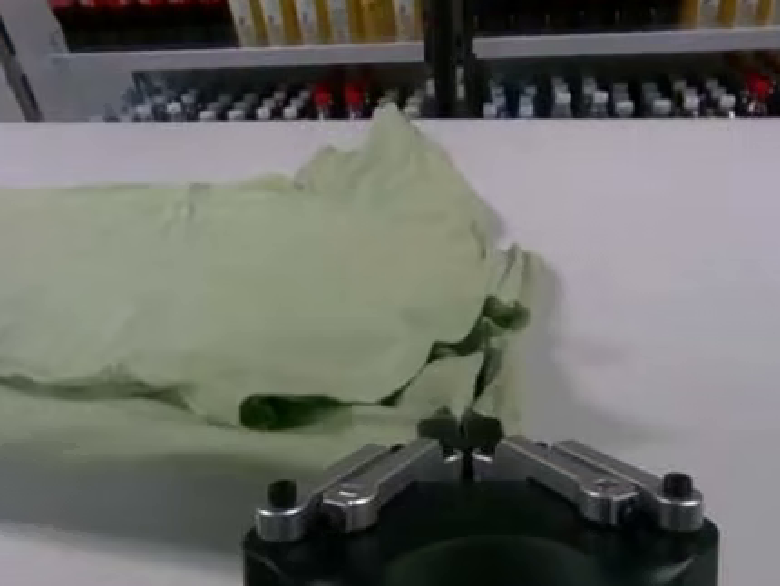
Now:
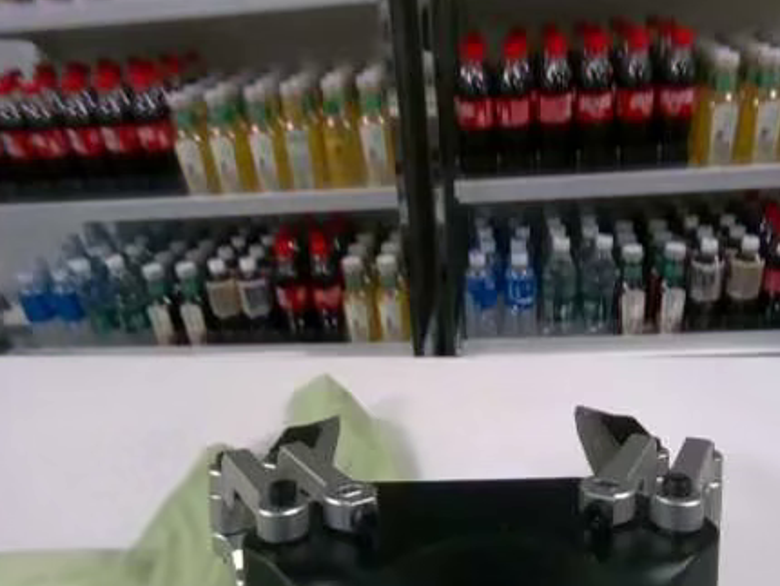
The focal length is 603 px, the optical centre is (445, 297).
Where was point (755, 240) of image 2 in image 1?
[732, 98]
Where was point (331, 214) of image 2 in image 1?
[363, 69]
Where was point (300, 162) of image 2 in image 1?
[338, 17]
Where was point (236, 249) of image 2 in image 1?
[278, 101]
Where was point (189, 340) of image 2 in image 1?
hidden
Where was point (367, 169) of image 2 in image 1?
[396, 24]
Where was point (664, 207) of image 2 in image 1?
[657, 73]
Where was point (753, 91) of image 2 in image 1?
out of view
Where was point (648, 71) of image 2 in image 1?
out of view
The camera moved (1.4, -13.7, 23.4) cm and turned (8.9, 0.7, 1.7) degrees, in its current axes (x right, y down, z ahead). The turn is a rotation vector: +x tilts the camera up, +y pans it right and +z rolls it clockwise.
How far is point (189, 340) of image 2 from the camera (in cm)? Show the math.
Same point in image 1: hidden, so can't triangulate
Estimated depth ≈ 131.9 cm
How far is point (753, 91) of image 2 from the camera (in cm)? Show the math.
Same point in image 1: out of view, so can't triangulate
Estimated depth ≈ 103.8 cm
